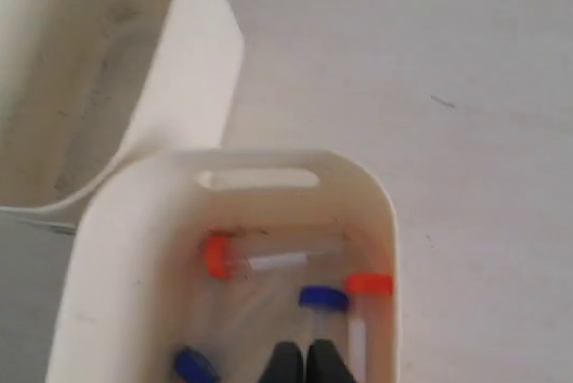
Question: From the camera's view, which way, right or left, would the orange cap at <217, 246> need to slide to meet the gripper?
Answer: Right

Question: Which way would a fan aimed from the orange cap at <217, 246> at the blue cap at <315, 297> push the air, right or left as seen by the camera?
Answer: Right

